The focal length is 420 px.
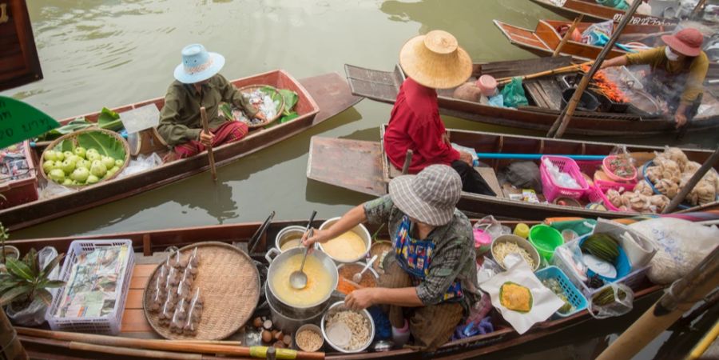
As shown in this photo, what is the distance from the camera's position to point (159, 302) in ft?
11.3

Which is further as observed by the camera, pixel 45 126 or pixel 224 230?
pixel 224 230

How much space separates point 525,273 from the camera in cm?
384

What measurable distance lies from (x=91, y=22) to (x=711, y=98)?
11.1m

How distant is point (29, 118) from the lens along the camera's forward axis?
6.06ft

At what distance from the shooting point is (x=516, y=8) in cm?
1075

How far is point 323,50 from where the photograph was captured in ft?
26.7

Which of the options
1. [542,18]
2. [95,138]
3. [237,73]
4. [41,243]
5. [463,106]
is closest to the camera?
[41,243]

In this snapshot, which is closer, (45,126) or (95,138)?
(45,126)

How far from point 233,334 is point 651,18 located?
32.4 feet

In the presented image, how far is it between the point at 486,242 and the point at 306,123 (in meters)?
3.04

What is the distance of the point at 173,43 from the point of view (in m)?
7.61

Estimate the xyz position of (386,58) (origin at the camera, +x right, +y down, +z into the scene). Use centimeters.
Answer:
(51, -232, 812)

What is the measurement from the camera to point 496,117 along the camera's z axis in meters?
6.39

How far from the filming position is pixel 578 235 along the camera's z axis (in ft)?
15.1

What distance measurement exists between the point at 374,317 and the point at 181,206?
9.85ft

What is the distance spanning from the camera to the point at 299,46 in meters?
8.12

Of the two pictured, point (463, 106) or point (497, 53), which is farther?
point (497, 53)

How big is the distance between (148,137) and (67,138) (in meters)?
0.86

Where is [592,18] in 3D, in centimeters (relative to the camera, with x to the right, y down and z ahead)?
(505, -351, 918)

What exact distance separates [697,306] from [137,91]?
8.04 meters

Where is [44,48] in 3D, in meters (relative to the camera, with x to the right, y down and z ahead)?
(-5.23, -2.18, 7.02)

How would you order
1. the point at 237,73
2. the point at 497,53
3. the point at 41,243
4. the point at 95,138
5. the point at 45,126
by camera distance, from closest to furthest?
the point at 45,126
the point at 41,243
the point at 95,138
the point at 237,73
the point at 497,53
